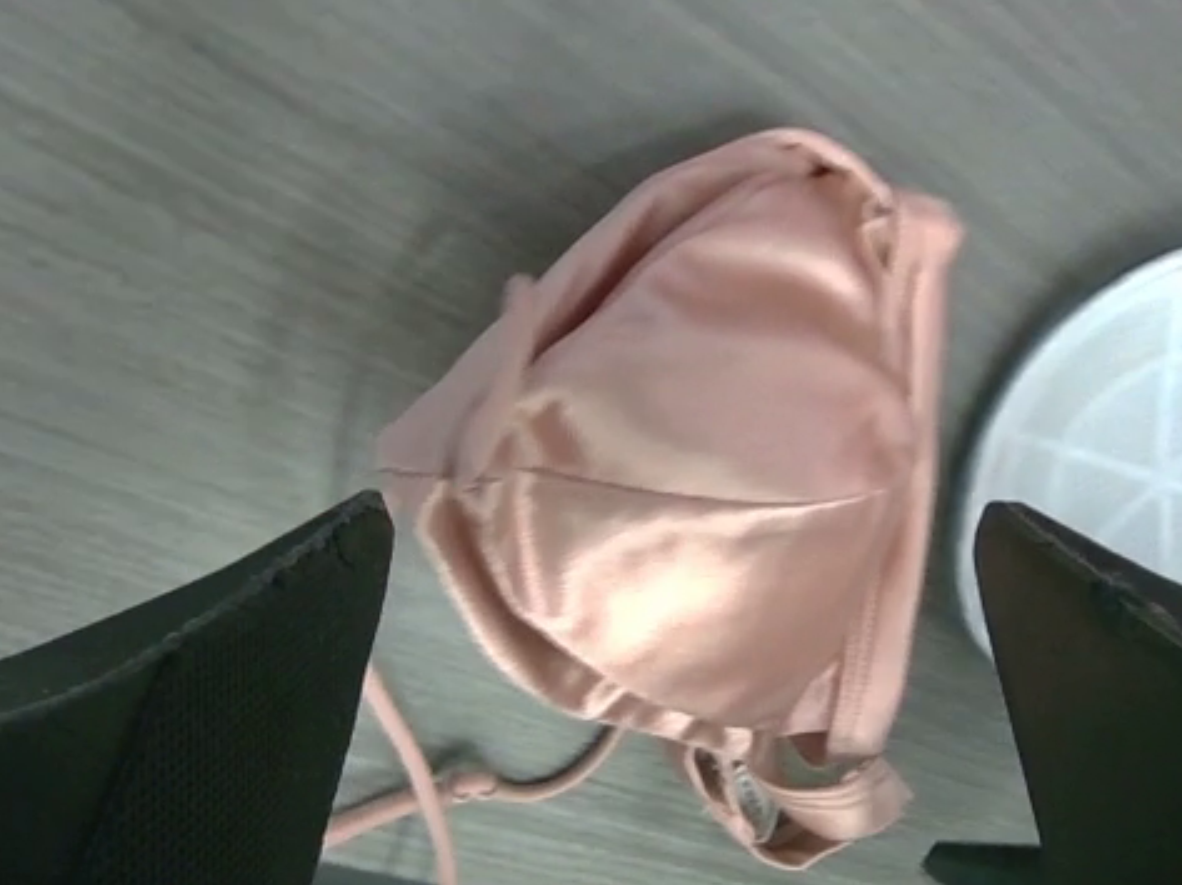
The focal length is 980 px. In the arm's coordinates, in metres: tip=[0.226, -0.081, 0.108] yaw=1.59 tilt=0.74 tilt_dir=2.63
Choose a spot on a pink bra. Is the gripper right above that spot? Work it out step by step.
Pink bra: at (665, 481)
Where the gripper would land: (621, 459)
Gap right in the image ~ 0.008 m
Gap up in the image ~ -0.004 m
Image right, in the arm's axes = (cos(yaw), sin(yaw)) = (cos(1.59), sin(1.59)) = (-0.019, 1.000)
Image up, in the arm's axes = (-sin(yaw), cos(yaw)) = (-1.000, -0.019)
Move = gap right * image right + gap up * image up = 0.008 * (-0.019, 1.000) + (-0.004) * (-1.000, -0.019) = (0.004, 0.008) m
Target = tip + move = (0.226, -0.081) + (0.004, 0.008) = (0.230, -0.073) m
Length of the move = sqrt(0.004**2 + 0.008**2) = 0.009 m
Lined up (within 0.02 m)? 0.009 < 0.02, so yes
